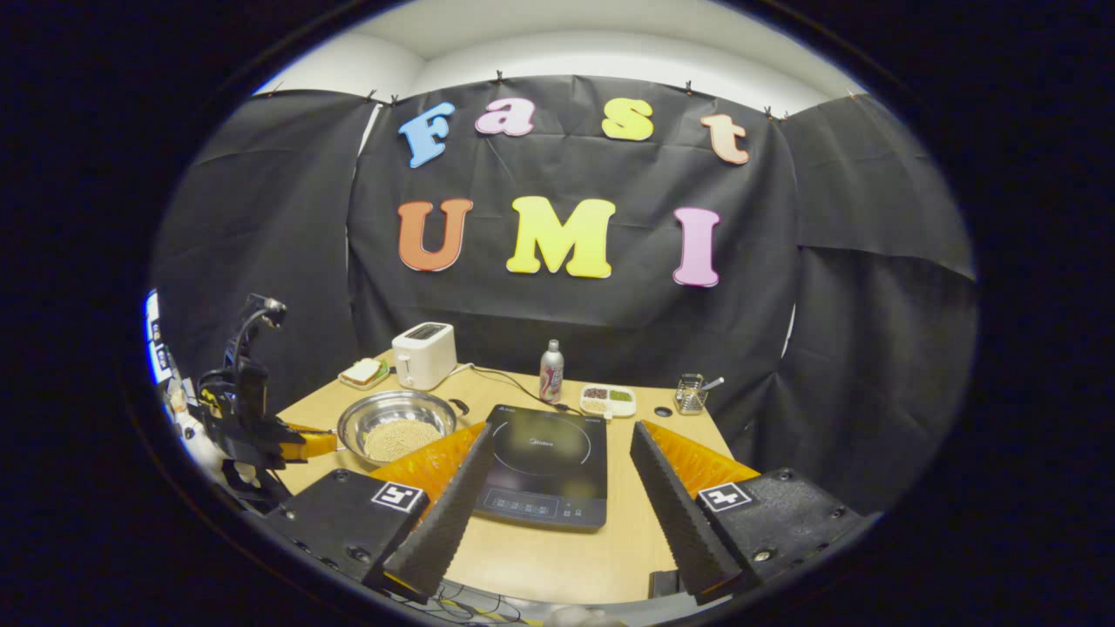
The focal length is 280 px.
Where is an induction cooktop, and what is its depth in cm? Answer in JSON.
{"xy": [543, 488], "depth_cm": 38.5}
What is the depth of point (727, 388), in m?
0.900
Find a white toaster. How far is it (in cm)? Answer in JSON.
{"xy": [423, 347], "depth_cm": 70.6}
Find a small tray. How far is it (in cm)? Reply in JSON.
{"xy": [621, 407], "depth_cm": 70.5}
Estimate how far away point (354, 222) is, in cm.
92.1
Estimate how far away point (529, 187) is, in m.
0.897
